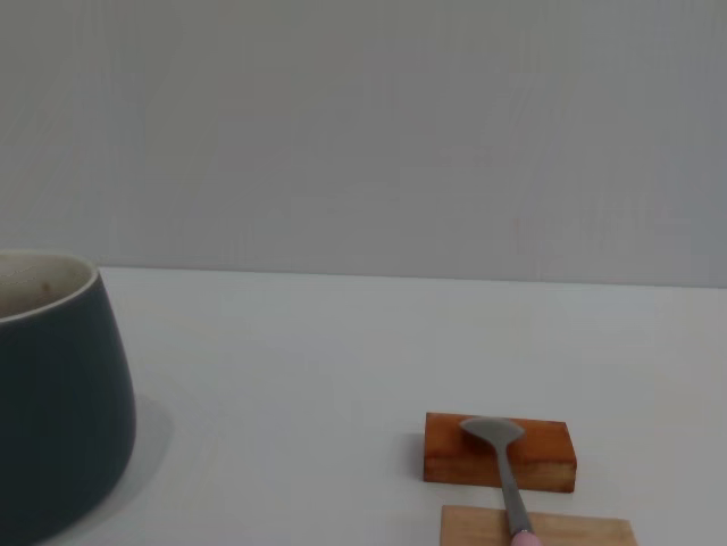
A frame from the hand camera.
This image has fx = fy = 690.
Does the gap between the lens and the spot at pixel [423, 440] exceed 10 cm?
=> yep
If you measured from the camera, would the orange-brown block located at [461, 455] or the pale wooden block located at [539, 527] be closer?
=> the pale wooden block
